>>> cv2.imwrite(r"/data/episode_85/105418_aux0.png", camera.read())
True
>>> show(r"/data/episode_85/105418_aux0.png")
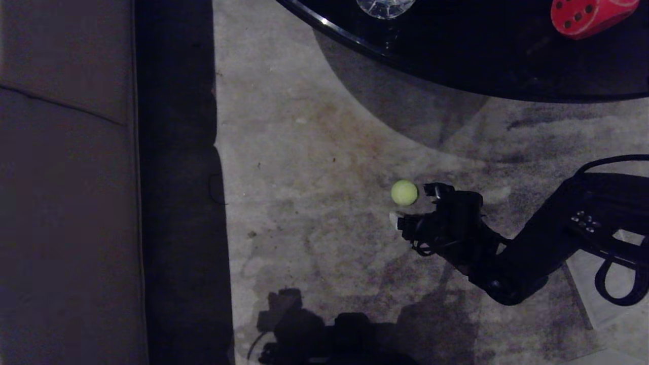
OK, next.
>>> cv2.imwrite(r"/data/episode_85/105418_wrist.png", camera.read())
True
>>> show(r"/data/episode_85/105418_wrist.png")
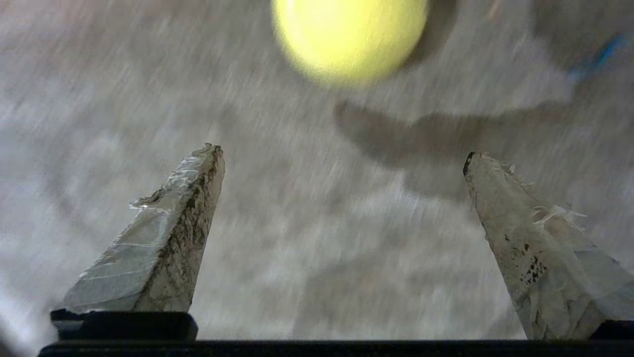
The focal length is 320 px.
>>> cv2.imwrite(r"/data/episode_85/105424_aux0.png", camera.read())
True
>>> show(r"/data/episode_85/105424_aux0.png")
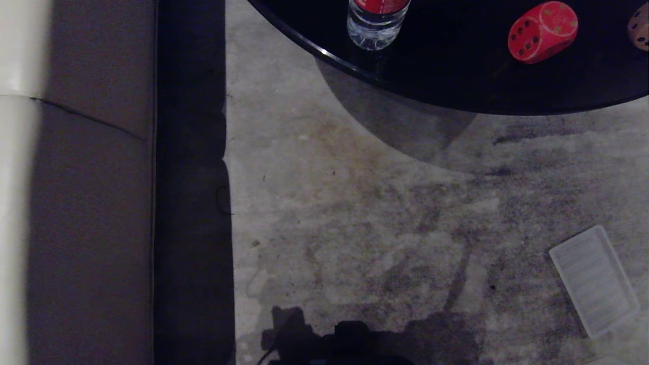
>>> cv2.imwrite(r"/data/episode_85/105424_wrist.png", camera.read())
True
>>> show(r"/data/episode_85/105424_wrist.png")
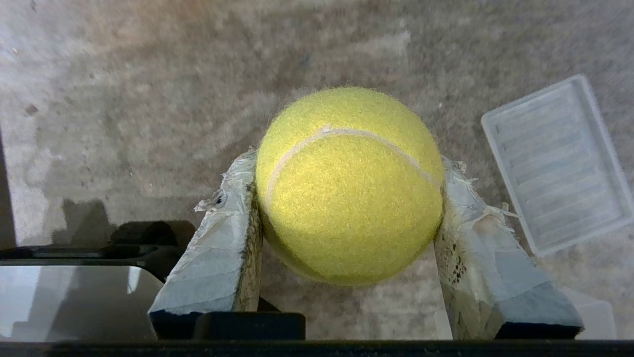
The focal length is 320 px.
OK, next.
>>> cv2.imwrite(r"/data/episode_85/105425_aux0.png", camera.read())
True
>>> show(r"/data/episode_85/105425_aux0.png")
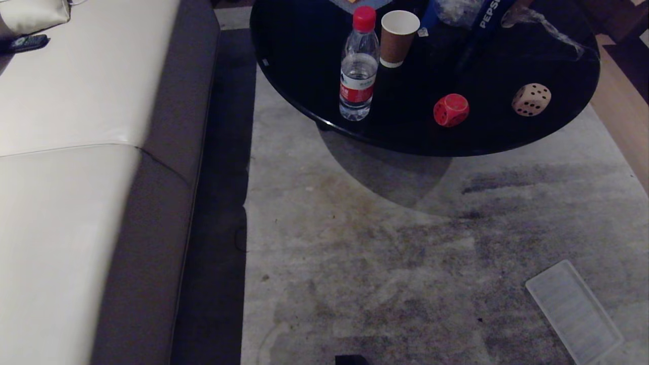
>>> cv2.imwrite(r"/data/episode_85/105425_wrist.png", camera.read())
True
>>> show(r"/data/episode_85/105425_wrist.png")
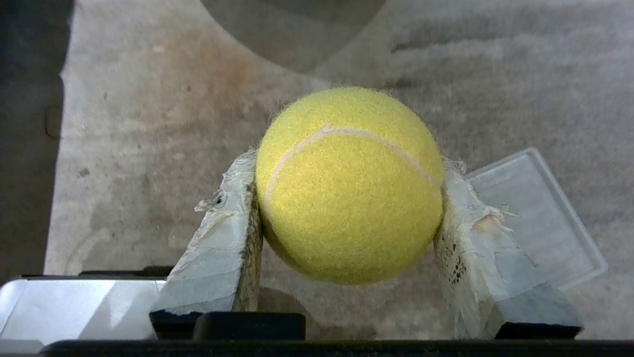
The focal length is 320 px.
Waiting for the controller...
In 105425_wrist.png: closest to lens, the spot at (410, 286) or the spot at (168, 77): The spot at (410, 286)
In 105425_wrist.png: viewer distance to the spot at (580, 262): 615 millimetres
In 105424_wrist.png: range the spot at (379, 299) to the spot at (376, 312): 25 millimetres
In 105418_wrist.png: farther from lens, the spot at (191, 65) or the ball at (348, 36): The spot at (191, 65)
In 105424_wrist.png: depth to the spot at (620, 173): 544 millimetres
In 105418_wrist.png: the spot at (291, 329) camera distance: 297 millimetres
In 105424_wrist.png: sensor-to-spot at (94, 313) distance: 362 millimetres
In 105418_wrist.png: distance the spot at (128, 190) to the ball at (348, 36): 218 millimetres
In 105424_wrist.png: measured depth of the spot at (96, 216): 616 millimetres
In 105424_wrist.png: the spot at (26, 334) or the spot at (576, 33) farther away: The spot at (576, 33)
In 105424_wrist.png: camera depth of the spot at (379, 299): 589 millimetres
